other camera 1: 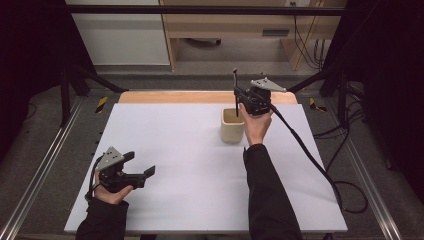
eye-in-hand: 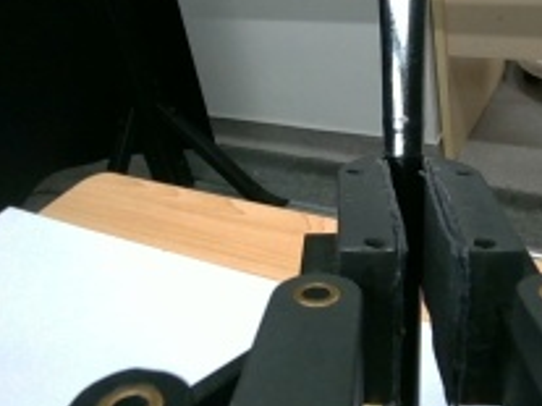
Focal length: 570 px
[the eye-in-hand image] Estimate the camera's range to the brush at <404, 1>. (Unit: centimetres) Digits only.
8
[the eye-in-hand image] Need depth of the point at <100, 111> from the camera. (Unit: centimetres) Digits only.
150
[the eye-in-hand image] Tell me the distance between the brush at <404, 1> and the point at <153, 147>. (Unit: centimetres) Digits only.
157
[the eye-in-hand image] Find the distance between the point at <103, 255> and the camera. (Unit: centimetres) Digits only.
48
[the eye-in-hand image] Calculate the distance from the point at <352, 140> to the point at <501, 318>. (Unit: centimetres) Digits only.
160
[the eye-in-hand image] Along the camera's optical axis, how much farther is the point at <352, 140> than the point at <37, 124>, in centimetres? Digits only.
26
